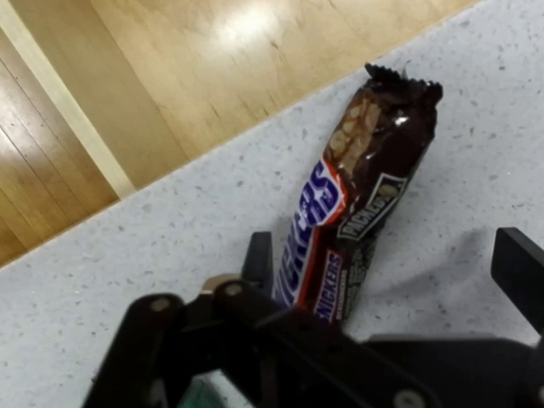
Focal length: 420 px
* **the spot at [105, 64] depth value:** 28.5cm.
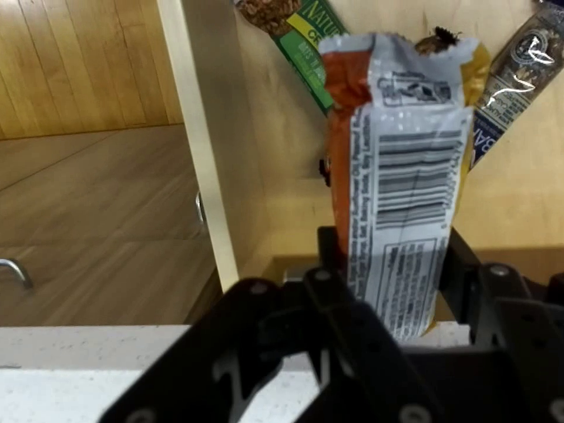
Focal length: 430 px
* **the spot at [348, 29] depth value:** 29.1cm.
